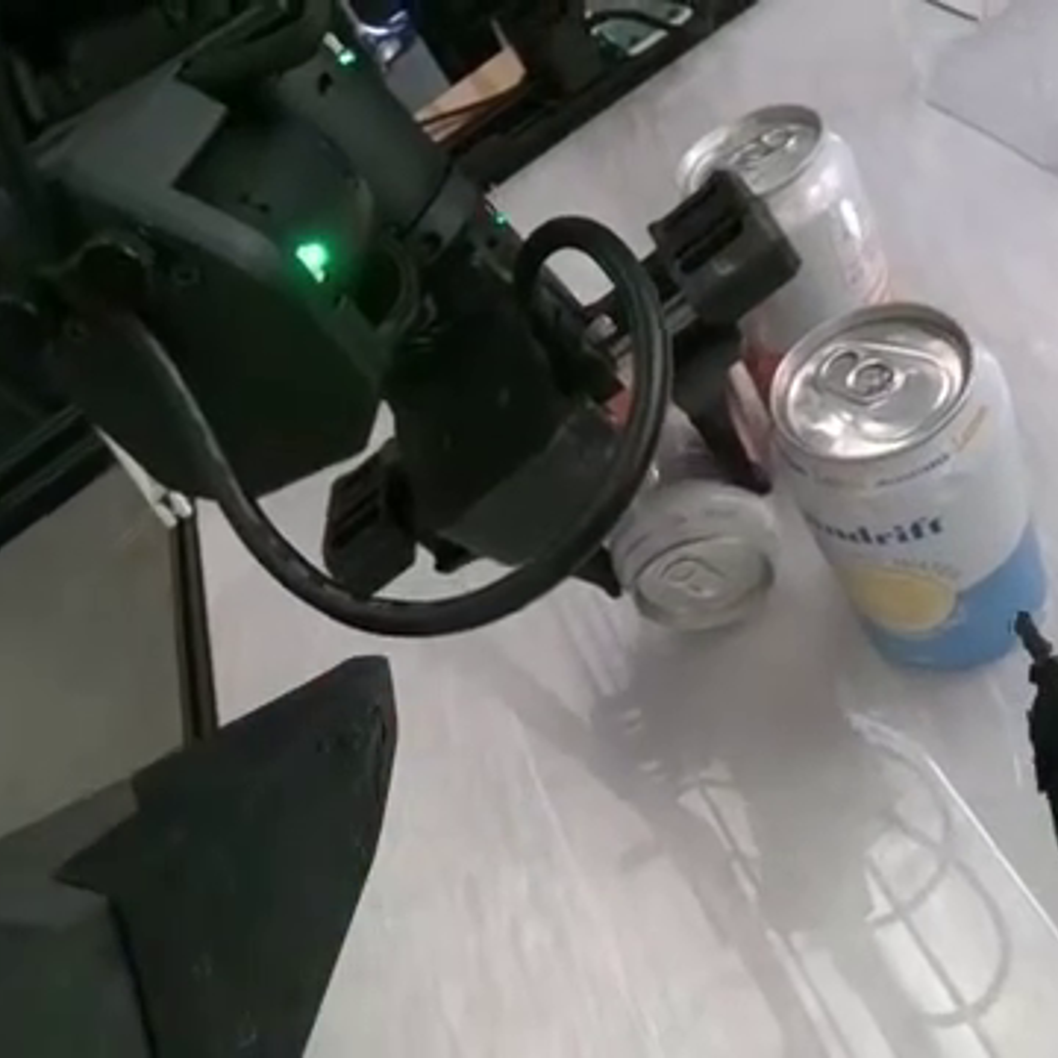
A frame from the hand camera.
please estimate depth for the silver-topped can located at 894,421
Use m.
0.245
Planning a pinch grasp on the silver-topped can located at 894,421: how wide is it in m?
0.059
